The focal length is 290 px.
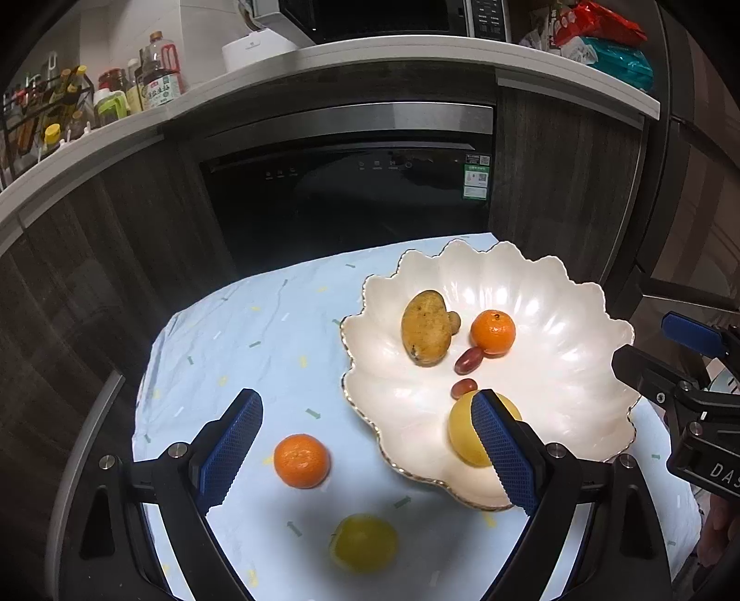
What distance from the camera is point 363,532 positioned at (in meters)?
0.14

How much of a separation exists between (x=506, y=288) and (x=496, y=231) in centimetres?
24.1

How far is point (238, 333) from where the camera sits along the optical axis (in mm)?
332

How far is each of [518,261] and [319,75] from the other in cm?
41.8

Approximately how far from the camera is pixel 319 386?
27.4 centimetres

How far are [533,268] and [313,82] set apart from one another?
439 mm

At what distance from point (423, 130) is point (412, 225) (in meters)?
0.19

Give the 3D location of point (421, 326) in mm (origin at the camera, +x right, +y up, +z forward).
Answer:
(51, -11, 265)

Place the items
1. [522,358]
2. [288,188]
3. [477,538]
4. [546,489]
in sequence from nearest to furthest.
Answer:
[546,489] < [477,538] < [522,358] < [288,188]

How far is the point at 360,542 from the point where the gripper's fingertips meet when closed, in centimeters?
10.8

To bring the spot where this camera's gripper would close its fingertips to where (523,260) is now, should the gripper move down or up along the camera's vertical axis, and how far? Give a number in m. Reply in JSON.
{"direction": "up", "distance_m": 0.100}

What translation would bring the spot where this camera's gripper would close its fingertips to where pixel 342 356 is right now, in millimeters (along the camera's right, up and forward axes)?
(-25, -9, 167)

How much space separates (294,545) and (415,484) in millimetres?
111

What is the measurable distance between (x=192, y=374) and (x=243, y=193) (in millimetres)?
409

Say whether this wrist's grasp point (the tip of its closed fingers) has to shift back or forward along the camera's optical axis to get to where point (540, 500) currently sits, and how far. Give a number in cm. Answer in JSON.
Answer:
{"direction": "back", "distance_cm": 8.0}

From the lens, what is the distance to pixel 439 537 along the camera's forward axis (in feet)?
0.53

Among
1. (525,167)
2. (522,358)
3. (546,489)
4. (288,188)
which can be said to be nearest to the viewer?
(546,489)

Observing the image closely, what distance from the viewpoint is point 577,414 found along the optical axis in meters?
0.20

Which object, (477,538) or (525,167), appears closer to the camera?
(477,538)

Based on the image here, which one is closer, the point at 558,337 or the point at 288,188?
the point at 558,337

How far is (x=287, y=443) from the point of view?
19.9cm

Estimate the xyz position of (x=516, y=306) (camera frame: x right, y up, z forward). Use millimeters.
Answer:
(176, 10, 301)

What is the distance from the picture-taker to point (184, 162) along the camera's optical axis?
47.0 centimetres

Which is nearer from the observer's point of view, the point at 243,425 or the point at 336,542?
the point at 243,425

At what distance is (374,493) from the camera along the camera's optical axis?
0.20m

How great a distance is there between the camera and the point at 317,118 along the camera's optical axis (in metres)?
0.40

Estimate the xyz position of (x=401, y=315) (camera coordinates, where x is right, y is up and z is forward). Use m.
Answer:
(0.036, -0.001, 0.292)
